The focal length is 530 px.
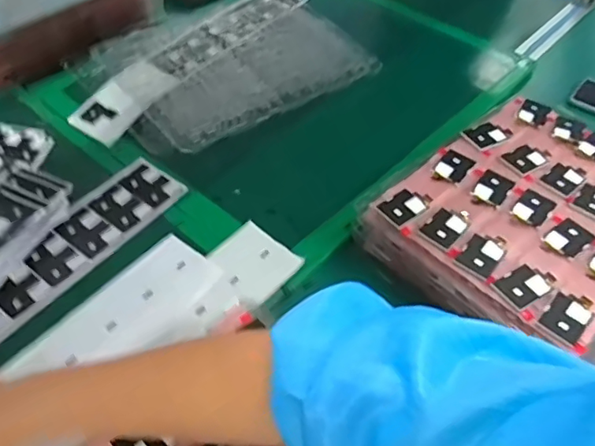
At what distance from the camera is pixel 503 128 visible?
0.671 metres

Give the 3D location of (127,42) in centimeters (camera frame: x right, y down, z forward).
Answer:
(-24.6, -26.1, 74.6)

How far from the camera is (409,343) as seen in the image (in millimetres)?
272

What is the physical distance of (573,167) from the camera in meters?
0.636

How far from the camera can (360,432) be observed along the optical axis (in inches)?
10.43

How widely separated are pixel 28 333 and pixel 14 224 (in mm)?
134

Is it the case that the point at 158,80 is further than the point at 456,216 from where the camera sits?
Yes

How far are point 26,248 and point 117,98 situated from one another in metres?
0.254

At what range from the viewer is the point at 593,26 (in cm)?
107.8

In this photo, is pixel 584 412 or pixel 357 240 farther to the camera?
pixel 357 240

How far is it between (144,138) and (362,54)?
35.4 cm

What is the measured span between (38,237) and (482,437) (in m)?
0.470

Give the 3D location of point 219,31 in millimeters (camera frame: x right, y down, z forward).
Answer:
(-118, -286, 789)

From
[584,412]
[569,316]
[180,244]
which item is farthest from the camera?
[180,244]

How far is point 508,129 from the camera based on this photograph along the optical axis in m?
0.671

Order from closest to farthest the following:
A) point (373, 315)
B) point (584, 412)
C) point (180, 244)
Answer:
point (584, 412) < point (373, 315) < point (180, 244)

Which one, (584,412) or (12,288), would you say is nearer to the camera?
(584,412)

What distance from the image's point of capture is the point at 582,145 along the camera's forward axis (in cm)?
66.6

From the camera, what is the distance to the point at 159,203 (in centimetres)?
60.1

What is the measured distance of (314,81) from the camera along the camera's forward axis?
75.8 centimetres

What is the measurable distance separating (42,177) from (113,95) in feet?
0.545

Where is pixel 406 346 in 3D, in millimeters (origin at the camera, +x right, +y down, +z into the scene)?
(53, 62, 272)

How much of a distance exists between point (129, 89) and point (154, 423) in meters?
0.488
